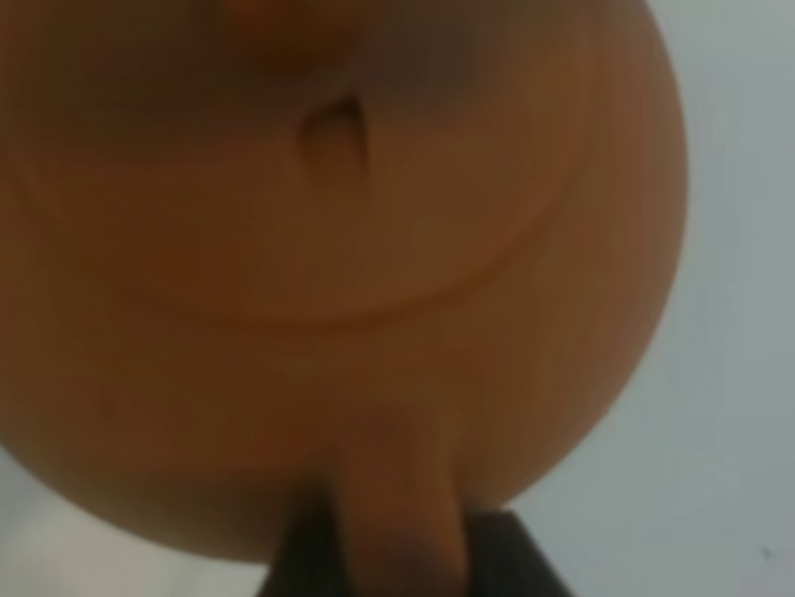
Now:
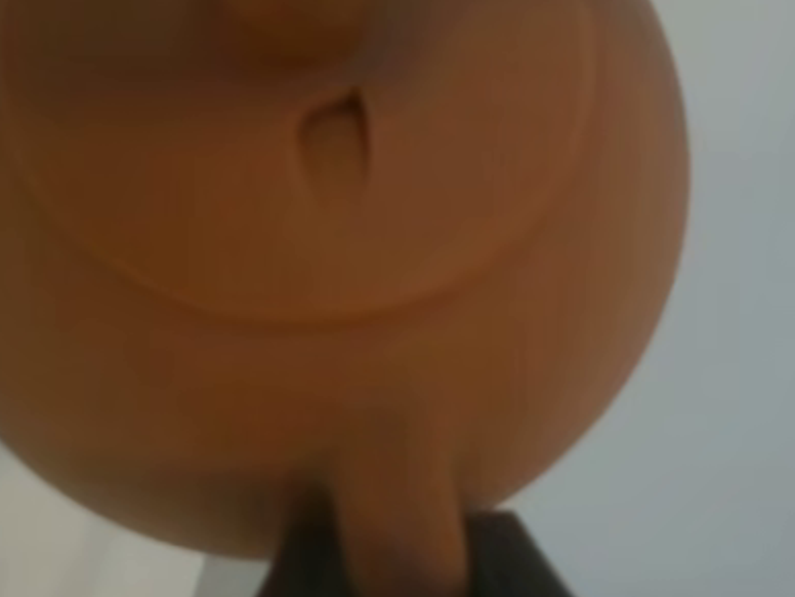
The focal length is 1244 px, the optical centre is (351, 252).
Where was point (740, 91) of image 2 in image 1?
out of view
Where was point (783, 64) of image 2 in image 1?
out of view
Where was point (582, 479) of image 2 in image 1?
[704, 427]
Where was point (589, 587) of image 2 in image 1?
[712, 540]
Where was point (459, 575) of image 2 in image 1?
on the gripper
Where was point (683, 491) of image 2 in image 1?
out of view
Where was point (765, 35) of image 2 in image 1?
out of view
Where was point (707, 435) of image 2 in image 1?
out of view
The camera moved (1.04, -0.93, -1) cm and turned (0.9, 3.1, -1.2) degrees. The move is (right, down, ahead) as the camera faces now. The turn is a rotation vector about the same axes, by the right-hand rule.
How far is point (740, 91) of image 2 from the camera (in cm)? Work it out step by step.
Match in image 1: out of view, so can't triangulate
Depth ~ 35.0 cm
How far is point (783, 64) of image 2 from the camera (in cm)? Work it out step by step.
Match in image 1: out of view, so can't triangulate
Depth ~ 35.2 cm
